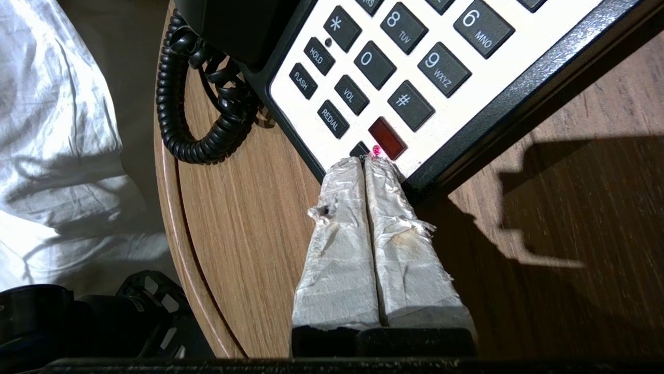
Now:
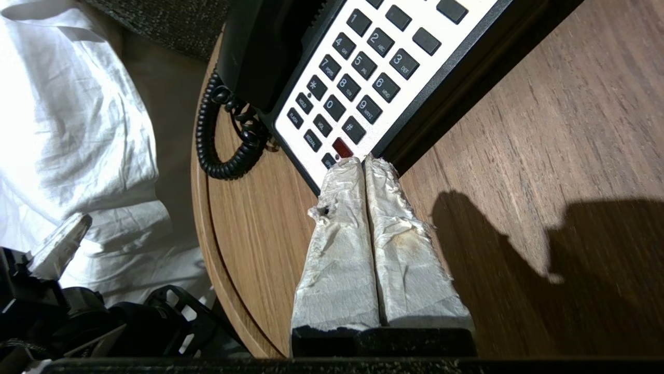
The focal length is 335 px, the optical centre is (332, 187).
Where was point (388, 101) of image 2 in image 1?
[486, 54]
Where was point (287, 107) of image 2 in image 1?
[288, 63]
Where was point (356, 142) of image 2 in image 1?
[414, 127]
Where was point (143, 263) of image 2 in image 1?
[114, 246]
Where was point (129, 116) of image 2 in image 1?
[75, 70]
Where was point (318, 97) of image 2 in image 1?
[345, 47]
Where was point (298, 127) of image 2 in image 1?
[308, 95]
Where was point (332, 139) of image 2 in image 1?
[369, 120]
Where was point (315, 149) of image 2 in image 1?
[338, 134]
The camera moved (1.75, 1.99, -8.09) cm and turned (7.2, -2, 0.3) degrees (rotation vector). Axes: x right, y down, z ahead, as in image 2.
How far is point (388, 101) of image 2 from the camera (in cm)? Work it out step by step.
Same point in image 1: (486, 54)
Lens distortion: small
Corrected for the turn = (486, 54) rotated by (-7.2, 2, -0.3) degrees = (493, 98)
Parallax in x = 493 - 388 = 105 px
Pixels from centre = 493 - 332 = 161 px
Depth = (focal length × move right - pixels from centre × move ahead) / parallax = (335 × 1.75 - 161 × (-8.09)) / 105 = (586.25 - (-1302.49)) / 105 = 1888.74 / 105 = 18.0 cm
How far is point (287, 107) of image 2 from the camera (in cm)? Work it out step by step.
Same point in image 1: (288, 63)
Lens distortion: small
Corrected for the turn = (288, 63) rotated by (-7.2, 2, -0.3) degrees = (301, 110)
Parallax in x = 301 - 287 = 14 px
Pixels from centre = 301 - 332 = -31 px
Depth = (focal length × move right - pixels from centre × move ahead) / parallax = (335 × 1.75 - (-31) × (-8.09)) / 14 = (586.25 - 250.79) / 14 = 335.46 / 14 = 24.0 cm
